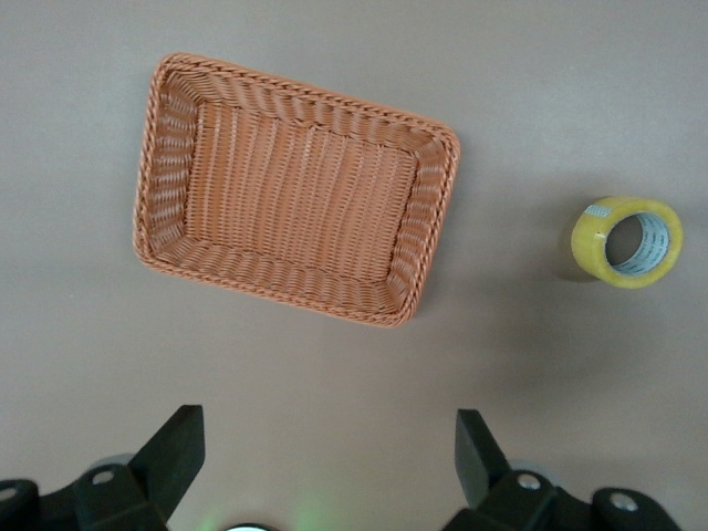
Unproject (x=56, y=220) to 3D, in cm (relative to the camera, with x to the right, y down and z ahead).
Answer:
(-39.4, -6.5, 55.8)

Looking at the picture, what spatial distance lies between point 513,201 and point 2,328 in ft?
2.361

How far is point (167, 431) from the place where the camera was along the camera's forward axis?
0.425 ft

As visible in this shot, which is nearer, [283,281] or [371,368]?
[283,281]

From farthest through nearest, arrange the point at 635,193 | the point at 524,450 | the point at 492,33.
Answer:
the point at 524,450 > the point at 635,193 > the point at 492,33

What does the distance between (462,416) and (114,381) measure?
24.54 inches

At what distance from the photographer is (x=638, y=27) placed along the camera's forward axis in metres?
0.500

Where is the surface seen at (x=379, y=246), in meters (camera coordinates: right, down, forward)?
(0.029, -0.031, 0.560)

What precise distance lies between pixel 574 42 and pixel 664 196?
0.753 feet

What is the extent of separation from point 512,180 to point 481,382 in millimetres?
285

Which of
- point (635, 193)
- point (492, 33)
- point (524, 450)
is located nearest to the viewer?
point (492, 33)

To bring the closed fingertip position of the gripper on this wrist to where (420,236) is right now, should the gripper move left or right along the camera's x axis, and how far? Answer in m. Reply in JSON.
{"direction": "right", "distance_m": 0.086}

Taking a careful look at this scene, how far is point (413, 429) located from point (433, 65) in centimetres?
49.8

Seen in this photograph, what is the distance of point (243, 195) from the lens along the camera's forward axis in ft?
1.790

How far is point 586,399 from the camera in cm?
62.3

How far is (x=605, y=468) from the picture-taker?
65.1cm

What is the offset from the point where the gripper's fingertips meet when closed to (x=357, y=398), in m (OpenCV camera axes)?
(0.011, 0.124, 0.458)

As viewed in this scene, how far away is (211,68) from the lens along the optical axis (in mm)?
459

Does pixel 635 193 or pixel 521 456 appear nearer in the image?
pixel 635 193

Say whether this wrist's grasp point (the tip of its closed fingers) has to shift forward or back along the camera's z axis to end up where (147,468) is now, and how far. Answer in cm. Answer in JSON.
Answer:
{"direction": "back", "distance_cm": 5.0}

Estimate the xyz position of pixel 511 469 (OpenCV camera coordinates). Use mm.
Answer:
(42, 54, 115)

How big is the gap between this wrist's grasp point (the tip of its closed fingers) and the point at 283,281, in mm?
386

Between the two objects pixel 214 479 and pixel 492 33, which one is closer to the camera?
pixel 492 33

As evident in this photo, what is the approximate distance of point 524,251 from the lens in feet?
1.866

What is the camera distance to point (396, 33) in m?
0.501

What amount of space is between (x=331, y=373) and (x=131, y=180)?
370 millimetres

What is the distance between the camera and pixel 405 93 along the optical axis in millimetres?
517
